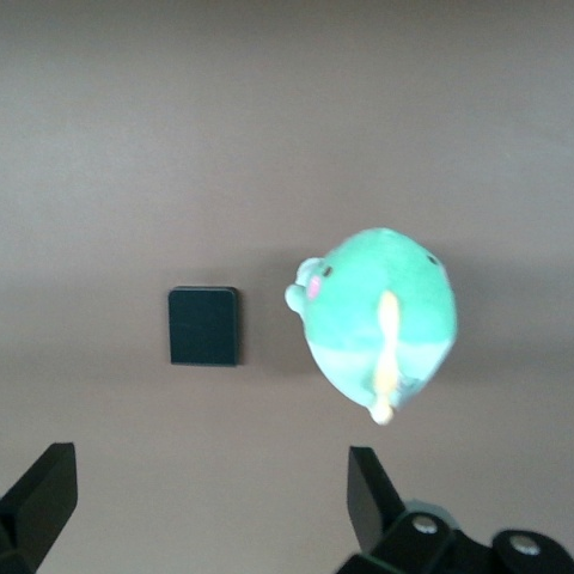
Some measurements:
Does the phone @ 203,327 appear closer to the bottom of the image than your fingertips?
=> No.
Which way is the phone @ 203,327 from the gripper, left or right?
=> Left.
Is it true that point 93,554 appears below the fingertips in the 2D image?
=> Yes.
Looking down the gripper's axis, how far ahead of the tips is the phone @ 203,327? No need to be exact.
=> 32 cm.
